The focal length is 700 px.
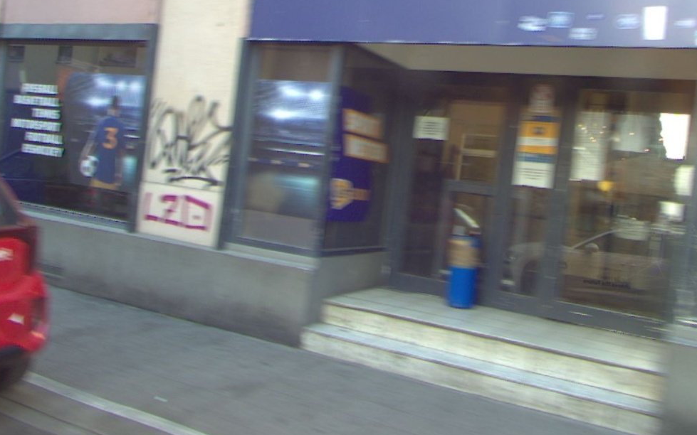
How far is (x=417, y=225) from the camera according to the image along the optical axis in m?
7.24

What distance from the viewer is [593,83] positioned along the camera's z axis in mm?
6111

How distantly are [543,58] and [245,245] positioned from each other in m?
3.10

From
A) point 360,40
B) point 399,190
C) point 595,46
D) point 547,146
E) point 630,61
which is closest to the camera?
point 595,46

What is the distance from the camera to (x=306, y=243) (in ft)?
19.5

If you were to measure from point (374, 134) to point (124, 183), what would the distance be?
2.52m

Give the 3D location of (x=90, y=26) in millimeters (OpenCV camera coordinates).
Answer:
(-2601, -1857, 7032)

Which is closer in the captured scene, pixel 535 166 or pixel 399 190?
pixel 535 166

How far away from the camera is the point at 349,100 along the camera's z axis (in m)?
6.02

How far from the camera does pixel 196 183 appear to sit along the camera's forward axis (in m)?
6.45

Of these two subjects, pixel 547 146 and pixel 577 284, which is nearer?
pixel 547 146

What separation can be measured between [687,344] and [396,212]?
315 cm

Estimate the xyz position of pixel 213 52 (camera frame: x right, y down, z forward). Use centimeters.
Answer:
(-124, -145, 637)

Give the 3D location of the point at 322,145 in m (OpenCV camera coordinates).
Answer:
(-0.22, -0.58, 5.83)

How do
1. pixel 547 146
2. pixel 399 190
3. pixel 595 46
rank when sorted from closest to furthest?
pixel 595 46
pixel 547 146
pixel 399 190

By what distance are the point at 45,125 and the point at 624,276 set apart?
8088 mm

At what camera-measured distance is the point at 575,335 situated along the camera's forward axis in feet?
19.0

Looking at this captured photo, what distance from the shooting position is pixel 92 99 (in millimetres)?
7140

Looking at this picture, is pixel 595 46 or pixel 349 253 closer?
pixel 595 46

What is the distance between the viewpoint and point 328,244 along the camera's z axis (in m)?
6.07

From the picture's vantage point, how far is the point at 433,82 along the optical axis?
22.2ft

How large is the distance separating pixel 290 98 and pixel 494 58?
1968 millimetres

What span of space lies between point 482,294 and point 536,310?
498 mm
